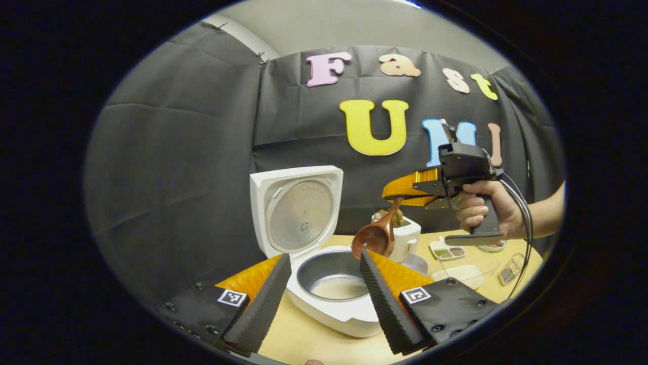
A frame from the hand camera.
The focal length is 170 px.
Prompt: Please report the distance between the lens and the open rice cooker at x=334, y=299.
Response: 25.7 cm.

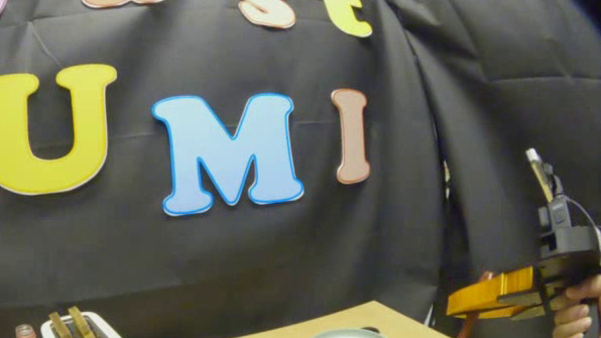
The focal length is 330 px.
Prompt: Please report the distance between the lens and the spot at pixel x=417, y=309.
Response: 89.5 cm.

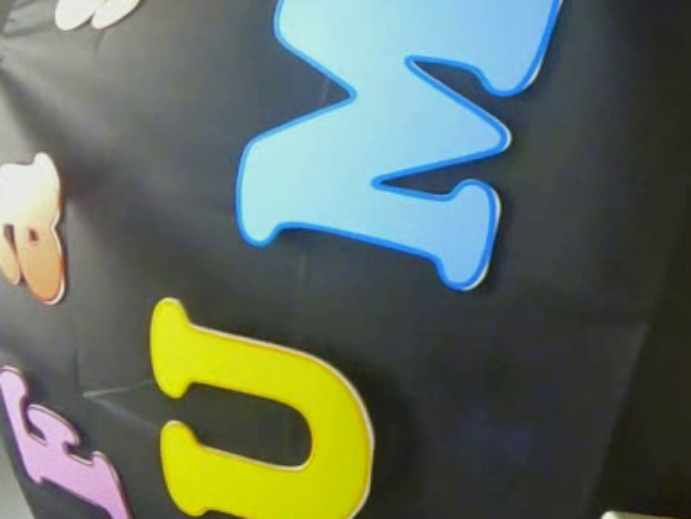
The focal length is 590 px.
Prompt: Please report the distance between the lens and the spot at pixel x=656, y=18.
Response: 42.1 cm.

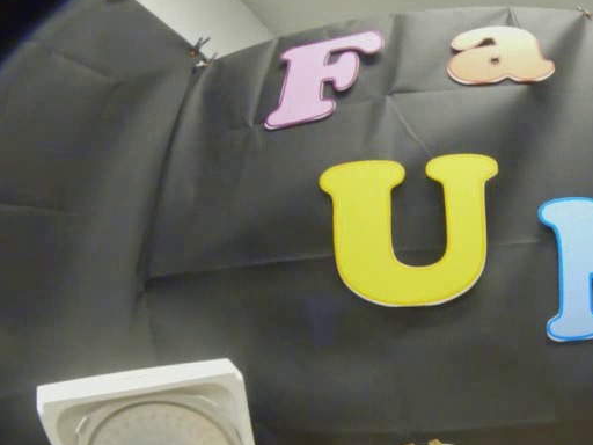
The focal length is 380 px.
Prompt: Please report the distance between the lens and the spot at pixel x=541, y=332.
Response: 54.6 cm.

